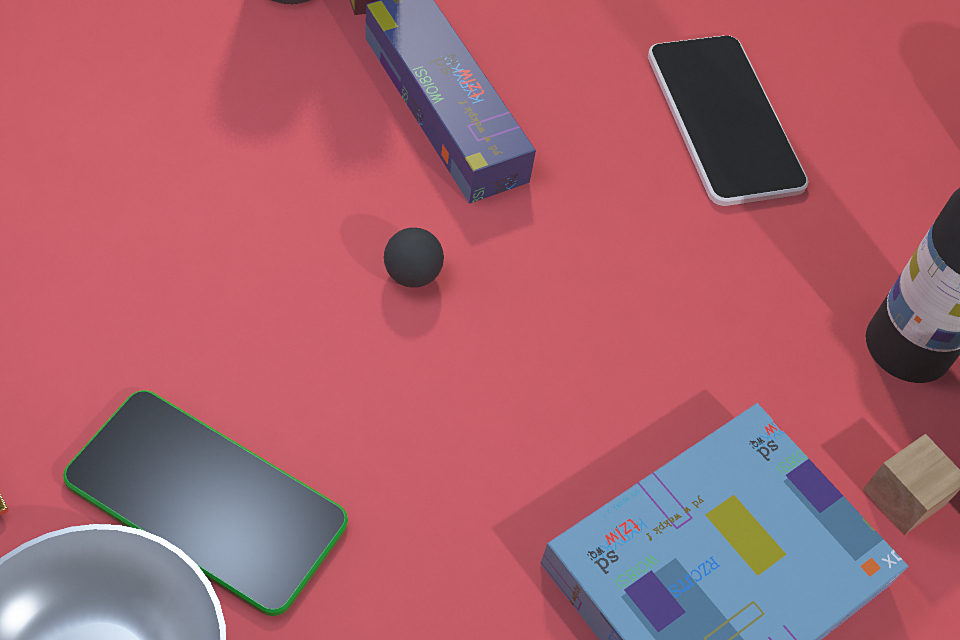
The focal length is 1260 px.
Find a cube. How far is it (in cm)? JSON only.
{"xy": [914, 484], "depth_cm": 75.6}
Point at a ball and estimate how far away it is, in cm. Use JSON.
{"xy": [413, 257], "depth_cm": 81.4}
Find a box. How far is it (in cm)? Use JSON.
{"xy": [449, 97], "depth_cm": 89.2}
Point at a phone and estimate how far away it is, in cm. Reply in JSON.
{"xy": [208, 500], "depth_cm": 73.9}
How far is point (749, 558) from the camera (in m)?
0.725
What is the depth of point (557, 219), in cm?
88.8
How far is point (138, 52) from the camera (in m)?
0.937
